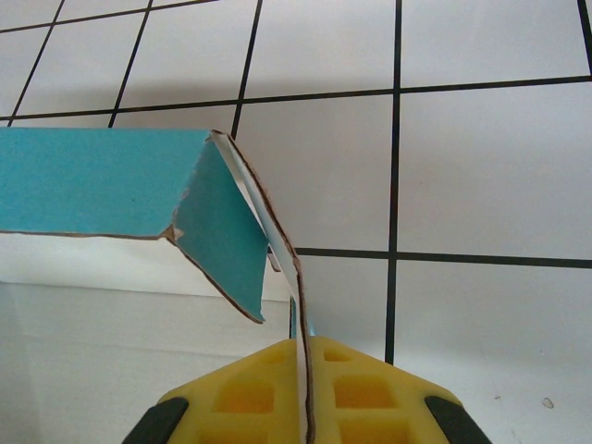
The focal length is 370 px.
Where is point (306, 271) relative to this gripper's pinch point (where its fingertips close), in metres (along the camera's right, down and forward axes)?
(0.004, -0.011, 0.096)

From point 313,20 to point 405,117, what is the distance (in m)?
0.103

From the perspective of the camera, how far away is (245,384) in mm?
70

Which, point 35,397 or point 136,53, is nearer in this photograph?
point 35,397

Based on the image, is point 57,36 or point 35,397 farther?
point 57,36

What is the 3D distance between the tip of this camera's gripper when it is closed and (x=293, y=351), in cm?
1.3

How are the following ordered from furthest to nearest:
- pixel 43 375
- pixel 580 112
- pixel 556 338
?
pixel 43 375, pixel 580 112, pixel 556 338

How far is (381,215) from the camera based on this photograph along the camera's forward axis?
19.0 cm

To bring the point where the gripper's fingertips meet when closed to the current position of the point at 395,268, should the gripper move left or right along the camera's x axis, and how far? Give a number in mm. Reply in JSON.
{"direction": "right", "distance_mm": 47}

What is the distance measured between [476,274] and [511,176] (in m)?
0.054

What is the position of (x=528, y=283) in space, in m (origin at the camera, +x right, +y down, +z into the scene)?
(0.105, 0.026, 0.162)

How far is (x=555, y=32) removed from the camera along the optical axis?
0.202m

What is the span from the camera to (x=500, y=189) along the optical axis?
180 mm

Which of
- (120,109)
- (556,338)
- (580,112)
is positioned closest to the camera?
(556,338)

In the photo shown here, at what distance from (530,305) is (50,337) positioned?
0.838 feet

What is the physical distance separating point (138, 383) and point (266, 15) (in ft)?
0.832

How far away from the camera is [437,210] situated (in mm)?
184

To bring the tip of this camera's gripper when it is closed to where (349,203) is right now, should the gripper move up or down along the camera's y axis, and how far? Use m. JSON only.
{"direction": "up", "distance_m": 0.046}

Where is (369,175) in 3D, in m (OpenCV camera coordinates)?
(0.040, -0.028, 0.200)

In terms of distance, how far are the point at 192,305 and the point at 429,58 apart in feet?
0.649

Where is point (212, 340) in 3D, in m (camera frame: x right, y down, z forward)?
(-0.043, 0.059, 0.189)

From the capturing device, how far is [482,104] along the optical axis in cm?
19.8

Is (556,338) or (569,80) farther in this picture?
(569,80)

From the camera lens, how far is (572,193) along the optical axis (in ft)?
0.561

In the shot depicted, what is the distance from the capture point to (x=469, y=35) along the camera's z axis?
0.215m

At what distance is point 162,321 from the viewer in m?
0.199

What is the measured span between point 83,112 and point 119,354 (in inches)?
7.32
